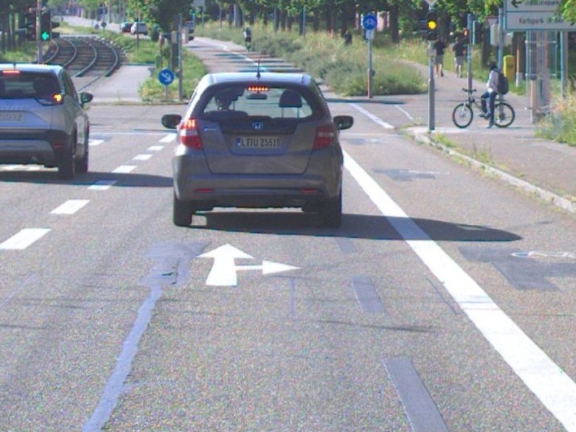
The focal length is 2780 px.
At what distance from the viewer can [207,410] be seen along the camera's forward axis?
12.3m

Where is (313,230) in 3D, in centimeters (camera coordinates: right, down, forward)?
(24, 13, 2634)

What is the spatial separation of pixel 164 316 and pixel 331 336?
4.51 ft

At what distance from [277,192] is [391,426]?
14.6 meters

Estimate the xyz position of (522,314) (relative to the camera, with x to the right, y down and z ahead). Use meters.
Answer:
(1.47, 0.61, 17.41)

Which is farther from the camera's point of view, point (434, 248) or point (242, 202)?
point (242, 202)

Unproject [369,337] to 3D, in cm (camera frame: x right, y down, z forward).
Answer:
(46, 68, 1579)

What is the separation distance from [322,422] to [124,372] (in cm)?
212

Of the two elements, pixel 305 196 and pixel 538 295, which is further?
pixel 305 196

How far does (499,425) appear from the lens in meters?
11.9

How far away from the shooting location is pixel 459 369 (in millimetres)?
14133

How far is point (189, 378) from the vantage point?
1349 cm

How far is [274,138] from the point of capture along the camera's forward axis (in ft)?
86.4

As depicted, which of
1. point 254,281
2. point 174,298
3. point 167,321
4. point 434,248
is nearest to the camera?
point 167,321

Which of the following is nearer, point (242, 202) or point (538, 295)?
point (538, 295)

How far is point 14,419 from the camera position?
469 inches

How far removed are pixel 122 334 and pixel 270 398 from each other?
10.4ft

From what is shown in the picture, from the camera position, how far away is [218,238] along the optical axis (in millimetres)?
24837

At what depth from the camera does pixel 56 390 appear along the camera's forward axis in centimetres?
1299

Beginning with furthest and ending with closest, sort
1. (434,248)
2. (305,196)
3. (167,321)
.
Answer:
(305,196) > (434,248) > (167,321)

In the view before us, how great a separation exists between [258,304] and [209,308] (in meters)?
0.42

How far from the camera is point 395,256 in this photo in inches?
893

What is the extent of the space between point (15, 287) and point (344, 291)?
2.24 m
